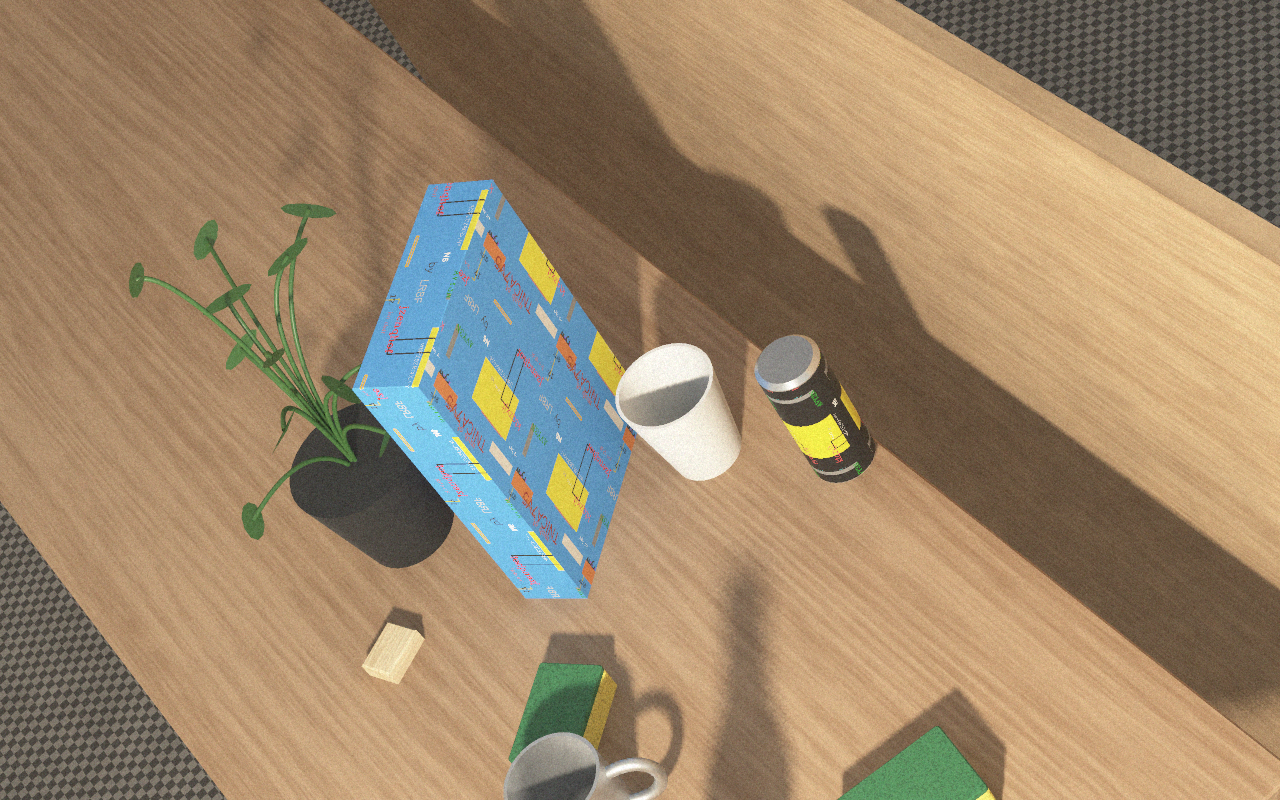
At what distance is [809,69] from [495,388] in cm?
33.9

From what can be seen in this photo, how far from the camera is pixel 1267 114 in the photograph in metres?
3.097

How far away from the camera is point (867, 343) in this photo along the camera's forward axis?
2475mm

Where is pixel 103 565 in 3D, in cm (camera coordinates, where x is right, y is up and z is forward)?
(-48.4, -14.9, 233.3)

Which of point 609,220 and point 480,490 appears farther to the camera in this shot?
point 609,220

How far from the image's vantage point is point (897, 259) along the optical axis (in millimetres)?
2158

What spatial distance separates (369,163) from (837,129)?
2.131 ft

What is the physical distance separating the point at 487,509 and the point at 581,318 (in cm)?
18.8

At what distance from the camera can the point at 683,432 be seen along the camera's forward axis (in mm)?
2036

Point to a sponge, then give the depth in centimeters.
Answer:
(566, 704), 198.3 centimeters

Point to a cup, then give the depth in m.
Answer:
(680, 410), 2.120 m

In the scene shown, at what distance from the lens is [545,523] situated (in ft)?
6.633

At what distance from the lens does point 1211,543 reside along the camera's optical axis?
202.4cm

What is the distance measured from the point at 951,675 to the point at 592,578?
33.3 centimetres

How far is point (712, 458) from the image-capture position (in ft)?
6.814

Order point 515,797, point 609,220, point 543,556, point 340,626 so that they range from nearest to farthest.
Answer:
point 515,797, point 543,556, point 340,626, point 609,220

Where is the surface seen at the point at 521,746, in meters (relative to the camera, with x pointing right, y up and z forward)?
(-0.091, -0.265, 1.977)

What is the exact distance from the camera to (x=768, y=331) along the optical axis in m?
2.817

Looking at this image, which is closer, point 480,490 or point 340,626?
point 480,490
